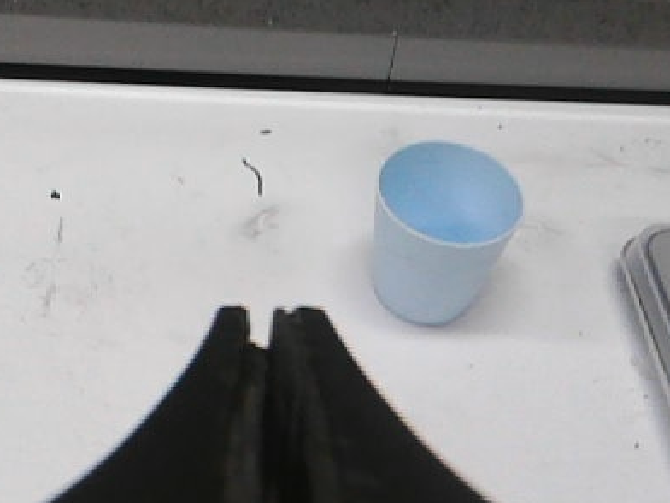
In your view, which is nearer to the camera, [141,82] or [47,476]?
[47,476]

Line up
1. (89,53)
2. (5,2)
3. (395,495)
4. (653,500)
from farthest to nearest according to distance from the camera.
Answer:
(89,53) → (5,2) → (653,500) → (395,495)

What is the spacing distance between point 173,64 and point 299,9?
10.3 cm

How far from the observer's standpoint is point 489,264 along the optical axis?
1.431 ft

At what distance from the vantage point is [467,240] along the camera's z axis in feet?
1.60

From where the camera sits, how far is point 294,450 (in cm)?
10.2

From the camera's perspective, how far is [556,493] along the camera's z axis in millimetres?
423

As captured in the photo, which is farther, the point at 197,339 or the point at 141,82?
the point at 141,82

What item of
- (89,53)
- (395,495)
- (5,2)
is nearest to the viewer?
(395,495)

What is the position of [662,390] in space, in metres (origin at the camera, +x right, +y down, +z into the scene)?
(0.172, 0.072, 0.467)

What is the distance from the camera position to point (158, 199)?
516 millimetres

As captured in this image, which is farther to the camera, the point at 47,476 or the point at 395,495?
the point at 47,476

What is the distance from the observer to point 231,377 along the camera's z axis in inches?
4.08

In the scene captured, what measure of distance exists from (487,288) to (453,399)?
81 millimetres

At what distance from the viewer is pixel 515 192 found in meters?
0.44

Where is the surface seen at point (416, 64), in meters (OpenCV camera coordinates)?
(0.058, -0.133, 0.594)

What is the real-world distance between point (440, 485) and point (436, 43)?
0.53 m

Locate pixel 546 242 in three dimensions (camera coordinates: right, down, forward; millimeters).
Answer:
(130, -6, 530)

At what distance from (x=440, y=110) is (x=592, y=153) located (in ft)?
0.35

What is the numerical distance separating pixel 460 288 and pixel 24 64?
0.34 meters

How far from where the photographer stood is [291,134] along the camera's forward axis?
56.9cm

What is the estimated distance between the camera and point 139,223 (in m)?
0.50

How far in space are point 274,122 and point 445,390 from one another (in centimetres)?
22.5
